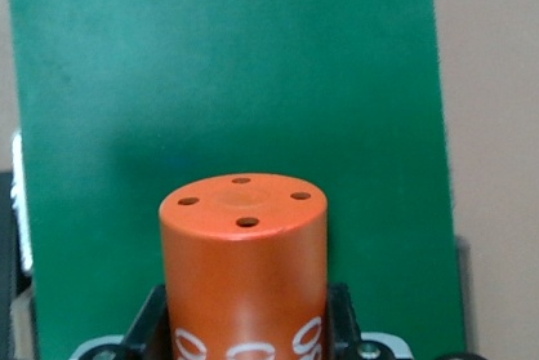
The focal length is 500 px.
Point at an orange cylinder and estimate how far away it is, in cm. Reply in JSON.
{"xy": [243, 235], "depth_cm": 11.7}
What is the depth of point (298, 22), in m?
0.18
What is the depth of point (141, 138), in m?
0.17
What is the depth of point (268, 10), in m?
0.18
